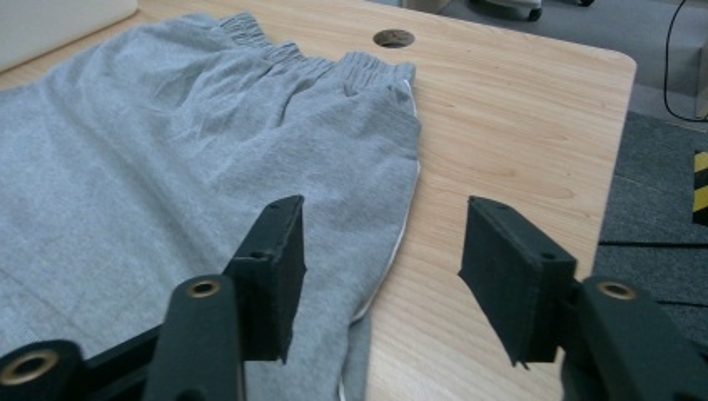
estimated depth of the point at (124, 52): 15 in.
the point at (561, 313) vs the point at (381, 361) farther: The point at (381, 361).
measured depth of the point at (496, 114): 13 in.
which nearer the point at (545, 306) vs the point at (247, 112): The point at (545, 306).
